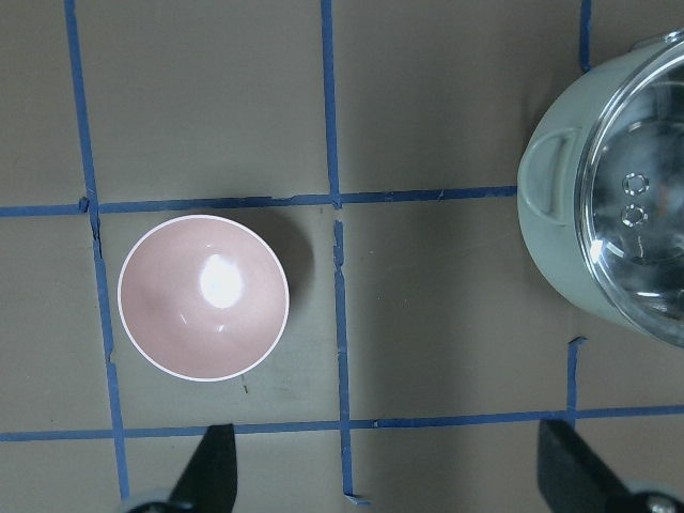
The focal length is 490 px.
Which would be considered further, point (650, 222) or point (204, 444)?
point (650, 222)

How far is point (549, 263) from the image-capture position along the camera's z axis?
0.42m

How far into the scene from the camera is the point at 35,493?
1.741ft

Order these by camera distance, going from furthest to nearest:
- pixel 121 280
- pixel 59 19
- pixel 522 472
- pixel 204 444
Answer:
pixel 522 472
pixel 59 19
pixel 121 280
pixel 204 444

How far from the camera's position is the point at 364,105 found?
0.47m

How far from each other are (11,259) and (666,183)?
62.7 centimetres

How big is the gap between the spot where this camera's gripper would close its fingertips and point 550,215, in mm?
280

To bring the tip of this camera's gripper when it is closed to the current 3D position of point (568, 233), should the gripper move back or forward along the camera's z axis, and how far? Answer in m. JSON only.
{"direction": "forward", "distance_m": 0.211}

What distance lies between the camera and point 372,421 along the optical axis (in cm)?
52.0

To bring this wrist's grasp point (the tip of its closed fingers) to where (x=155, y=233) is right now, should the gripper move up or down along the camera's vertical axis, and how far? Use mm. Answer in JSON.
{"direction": "up", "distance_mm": 78}

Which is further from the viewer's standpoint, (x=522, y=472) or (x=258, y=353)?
(x=522, y=472)

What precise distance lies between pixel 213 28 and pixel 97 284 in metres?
0.28

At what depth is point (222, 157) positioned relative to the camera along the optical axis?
479 mm

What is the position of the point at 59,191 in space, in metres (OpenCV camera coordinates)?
(-0.281, -0.062, 0.483)

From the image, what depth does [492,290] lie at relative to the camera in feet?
1.64

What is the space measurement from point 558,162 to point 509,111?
0.12 m

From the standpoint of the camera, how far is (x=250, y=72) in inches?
18.37

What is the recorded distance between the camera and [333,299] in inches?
19.71

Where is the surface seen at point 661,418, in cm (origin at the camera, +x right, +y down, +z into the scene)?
(33.3, 17.3, 52.1)

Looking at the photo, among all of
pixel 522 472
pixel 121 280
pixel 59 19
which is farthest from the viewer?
pixel 522 472

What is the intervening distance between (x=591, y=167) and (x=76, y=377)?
0.52 m

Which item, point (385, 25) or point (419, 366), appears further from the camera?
point (419, 366)

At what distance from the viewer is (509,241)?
493 mm

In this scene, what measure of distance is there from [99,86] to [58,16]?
0.07 meters

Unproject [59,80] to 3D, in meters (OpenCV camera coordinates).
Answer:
(-0.272, -0.166, 0.467)

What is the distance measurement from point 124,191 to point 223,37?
176 mm

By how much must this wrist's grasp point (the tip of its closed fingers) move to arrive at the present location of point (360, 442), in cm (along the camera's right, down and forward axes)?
(0.3, 14.0, 36.4)
